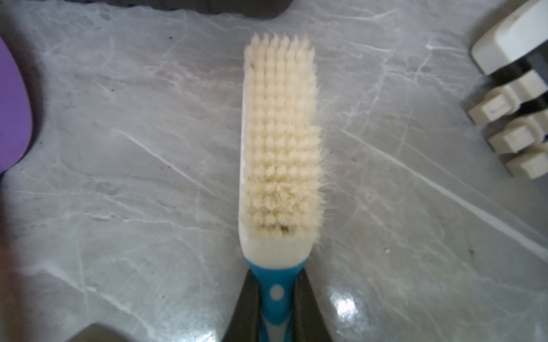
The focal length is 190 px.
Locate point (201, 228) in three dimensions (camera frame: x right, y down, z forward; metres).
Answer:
(-0.038, 0.029, 0.103)

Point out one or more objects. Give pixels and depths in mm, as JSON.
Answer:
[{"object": "cream-bristled brush", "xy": [282, 142], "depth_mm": 78}]

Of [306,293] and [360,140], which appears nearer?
[306,293]

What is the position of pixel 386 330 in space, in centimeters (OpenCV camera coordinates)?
(5.7, 7.5, 9.6)

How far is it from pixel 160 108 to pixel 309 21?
0.324 feet

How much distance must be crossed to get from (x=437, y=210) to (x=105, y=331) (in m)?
0.181

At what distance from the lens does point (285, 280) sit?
0.080 m

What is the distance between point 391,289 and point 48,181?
19.2 cm

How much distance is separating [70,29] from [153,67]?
0.057m

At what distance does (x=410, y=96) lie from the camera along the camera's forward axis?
0.108 metres

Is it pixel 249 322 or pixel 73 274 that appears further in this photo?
pixel 73 274

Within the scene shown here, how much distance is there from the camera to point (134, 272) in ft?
0.330

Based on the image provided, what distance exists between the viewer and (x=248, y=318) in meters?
0.066

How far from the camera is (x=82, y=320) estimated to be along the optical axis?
0.098m

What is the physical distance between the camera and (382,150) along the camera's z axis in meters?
0.105

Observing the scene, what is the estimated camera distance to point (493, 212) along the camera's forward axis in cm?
10.1

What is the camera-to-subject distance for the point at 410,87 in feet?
0.357
